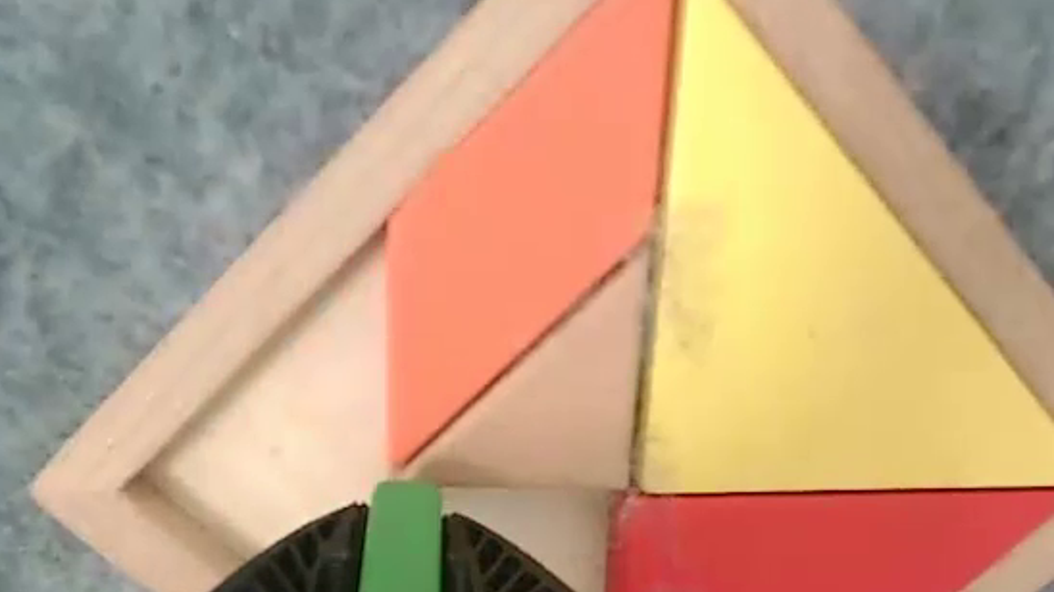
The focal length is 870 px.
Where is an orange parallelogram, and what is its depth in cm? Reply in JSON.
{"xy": [526, 227], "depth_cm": 11.4}
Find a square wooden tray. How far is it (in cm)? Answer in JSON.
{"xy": [287, 275], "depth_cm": 11.5}
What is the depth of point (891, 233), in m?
0.116
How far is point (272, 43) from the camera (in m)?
0.114
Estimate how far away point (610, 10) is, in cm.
10.6
